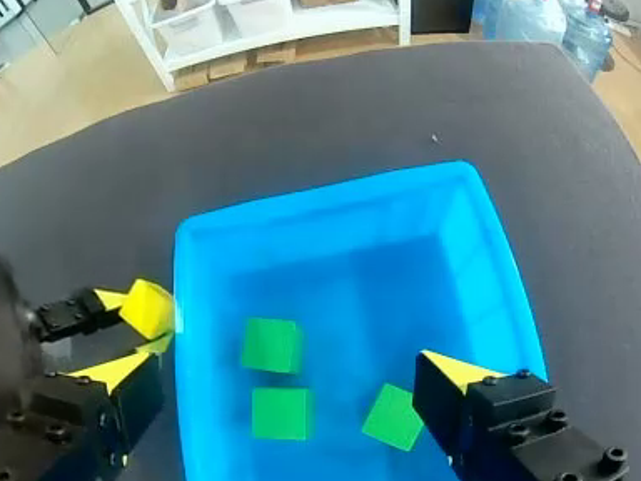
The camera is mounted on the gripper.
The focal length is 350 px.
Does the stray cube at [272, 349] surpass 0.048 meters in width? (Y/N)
N.
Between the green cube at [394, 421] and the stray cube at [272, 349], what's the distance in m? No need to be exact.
Approximately 0.08 meters.
